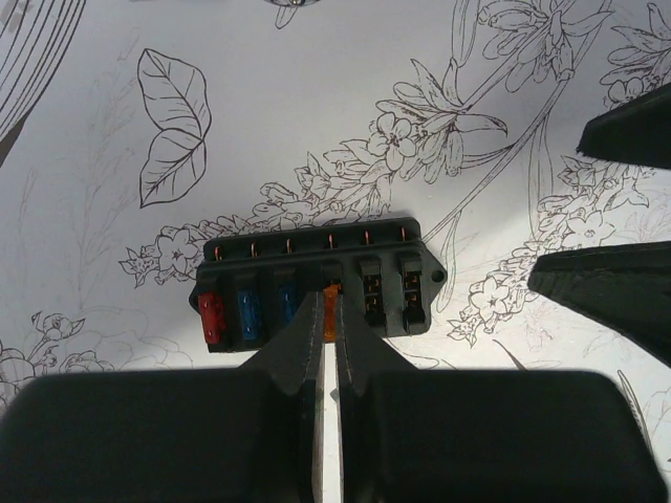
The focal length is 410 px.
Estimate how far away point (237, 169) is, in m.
0.179
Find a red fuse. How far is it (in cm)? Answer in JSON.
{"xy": [211, 304], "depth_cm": 15.4}
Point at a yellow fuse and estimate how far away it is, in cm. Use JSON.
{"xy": [331, 292], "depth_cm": 14.8}
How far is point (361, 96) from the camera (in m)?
0.172
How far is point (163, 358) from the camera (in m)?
0.196
